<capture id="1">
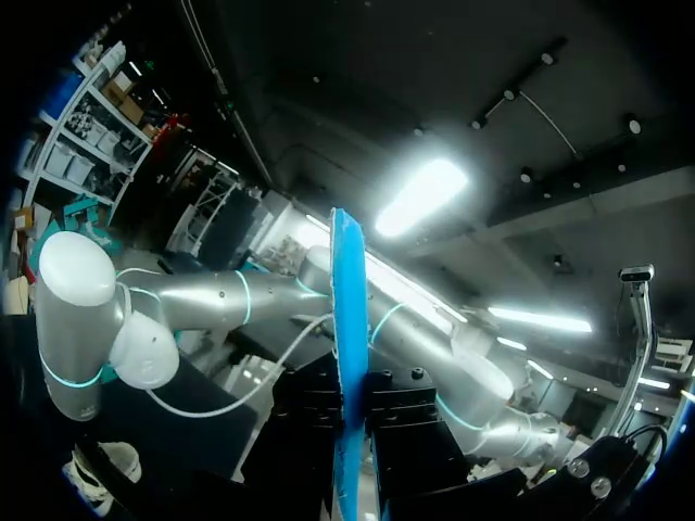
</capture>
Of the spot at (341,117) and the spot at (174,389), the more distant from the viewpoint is the spot at (341,117).
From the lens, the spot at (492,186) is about 2.3 m away.
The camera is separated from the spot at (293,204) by 6.1 m.
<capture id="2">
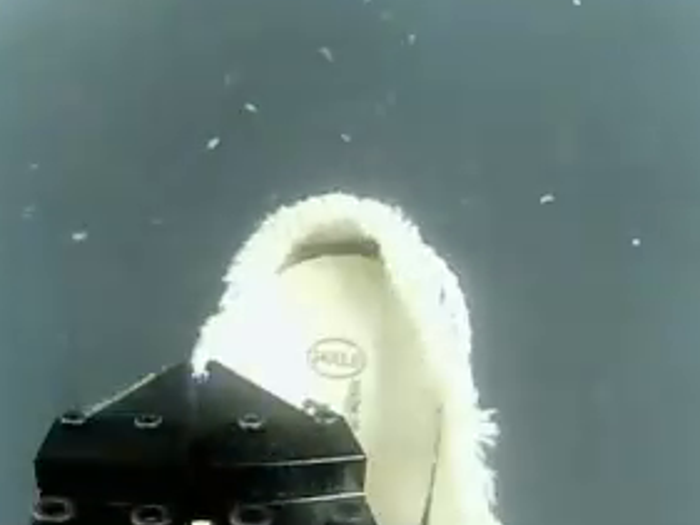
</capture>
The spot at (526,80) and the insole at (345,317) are 0.1 m apart.
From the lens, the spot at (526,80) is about 0.2 m away.
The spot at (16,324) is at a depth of 0.2 m.
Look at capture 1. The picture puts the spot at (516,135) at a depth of 1.5 m.
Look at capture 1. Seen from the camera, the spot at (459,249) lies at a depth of 4.1 m.
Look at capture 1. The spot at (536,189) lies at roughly 1.8 m from the camera.
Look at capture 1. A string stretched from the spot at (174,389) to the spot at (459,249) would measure 4.5 m.
